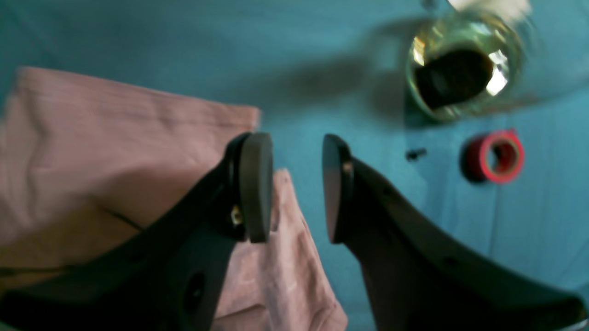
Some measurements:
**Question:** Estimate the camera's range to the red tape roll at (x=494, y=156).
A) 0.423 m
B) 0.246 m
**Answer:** B)

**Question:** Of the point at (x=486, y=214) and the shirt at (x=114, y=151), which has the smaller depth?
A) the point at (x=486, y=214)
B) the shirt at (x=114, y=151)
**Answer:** B)

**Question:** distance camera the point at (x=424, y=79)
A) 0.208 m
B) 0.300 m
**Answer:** A)

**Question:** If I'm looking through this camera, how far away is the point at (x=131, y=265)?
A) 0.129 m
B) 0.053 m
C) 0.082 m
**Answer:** B)

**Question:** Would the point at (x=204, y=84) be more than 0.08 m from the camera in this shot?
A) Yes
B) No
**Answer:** A)

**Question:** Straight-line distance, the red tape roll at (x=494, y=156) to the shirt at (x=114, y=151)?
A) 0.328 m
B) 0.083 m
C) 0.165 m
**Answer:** A)

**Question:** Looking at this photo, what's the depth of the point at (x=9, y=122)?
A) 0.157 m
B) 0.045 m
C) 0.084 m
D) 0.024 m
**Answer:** A)

